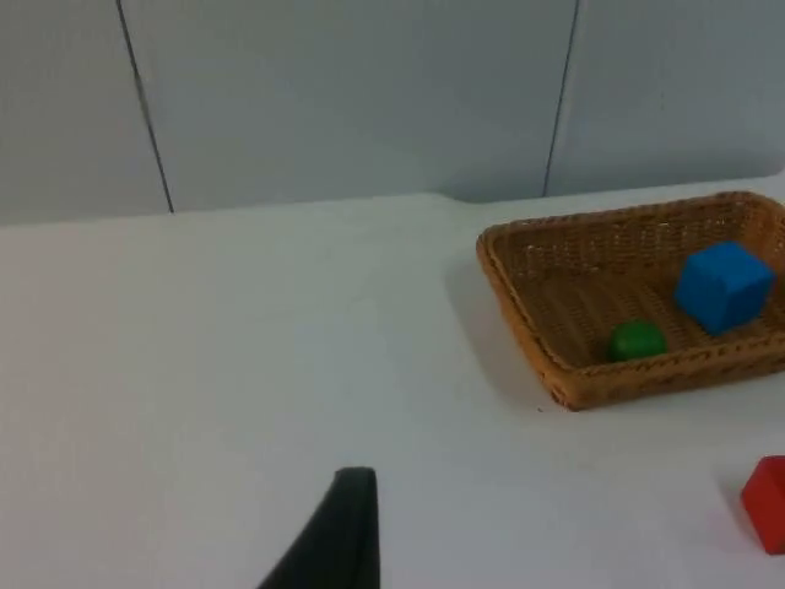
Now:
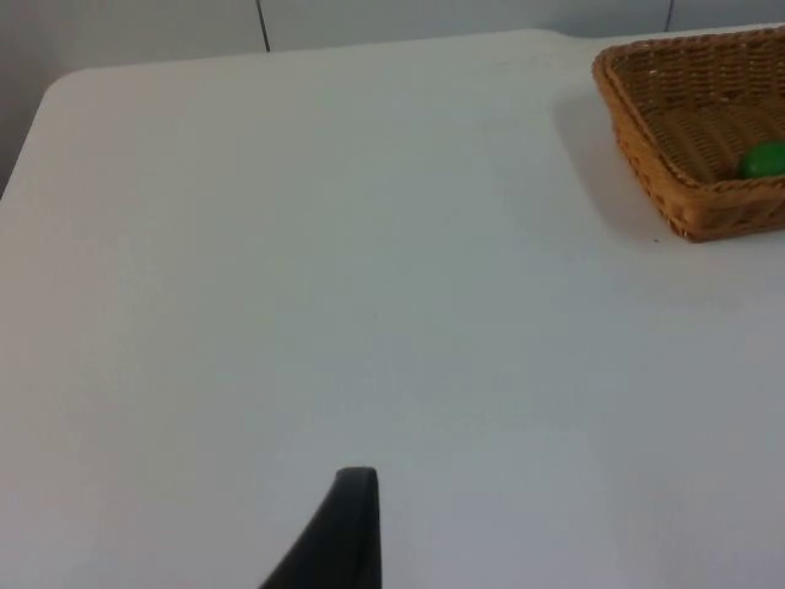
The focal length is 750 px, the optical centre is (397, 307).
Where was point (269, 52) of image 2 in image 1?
[171, 212]
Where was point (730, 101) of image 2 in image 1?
[600, 270]
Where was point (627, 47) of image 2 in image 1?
[507, 226]
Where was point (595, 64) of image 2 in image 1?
[478, 243]
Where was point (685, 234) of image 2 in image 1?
[565, 404]
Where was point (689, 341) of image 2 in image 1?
[572, 516]
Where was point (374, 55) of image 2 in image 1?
[276, 217]
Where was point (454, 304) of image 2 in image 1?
hidden
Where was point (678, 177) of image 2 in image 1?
[554, 361]
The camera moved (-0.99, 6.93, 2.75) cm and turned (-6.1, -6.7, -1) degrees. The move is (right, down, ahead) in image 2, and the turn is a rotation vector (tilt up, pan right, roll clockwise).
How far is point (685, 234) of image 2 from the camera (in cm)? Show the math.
Match in image 1: (565, 404)
Lens distortion: small
With the camera's turn undone = (565, 404) rotated by (6.1, 6.7, 1) degrees = (657, 329)
Shift in y = 329 - 234 = 95 px
Pixels from centre = 329 - 307 = 22 px
Depth = (focal length * move down - pixels from centre * move ahead) / shift = (750 * 6.93 - 22 * 2.75) / 95 = (5197.5 - 60.5) / 95 = 5137 / 95 = 54.1 cm
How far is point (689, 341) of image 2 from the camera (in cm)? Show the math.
Match in image 1: (572, 516)
Lens distortion: small
With the camera's turn undone = (572, 516) rotated by (6.1, 6.7, 1) degrees = (659, 441)
Shift in y = 441 - 341 = 100 px
Pixels from centre = 441 - 307 = 134 px
Depth = (focal length * move down - pixels from centre * move ahead) / shift = (750 * 6.93 - 134 * 2.75) / 100 = (5197.5 - 368.5) / 100 = 4829 / 100 = 48.3 cm
